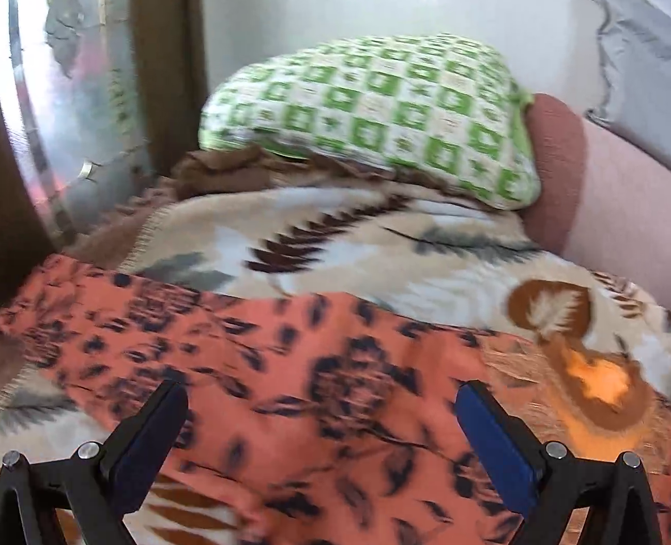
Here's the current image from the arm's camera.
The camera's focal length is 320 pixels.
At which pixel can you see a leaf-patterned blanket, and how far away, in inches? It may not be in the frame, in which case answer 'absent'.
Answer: <372, 246>, 13 inches
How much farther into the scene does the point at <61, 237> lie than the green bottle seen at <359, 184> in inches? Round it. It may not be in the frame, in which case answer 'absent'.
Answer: absent
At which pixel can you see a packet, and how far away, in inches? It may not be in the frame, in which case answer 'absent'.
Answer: absent
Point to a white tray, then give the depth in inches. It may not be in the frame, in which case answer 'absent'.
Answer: absent
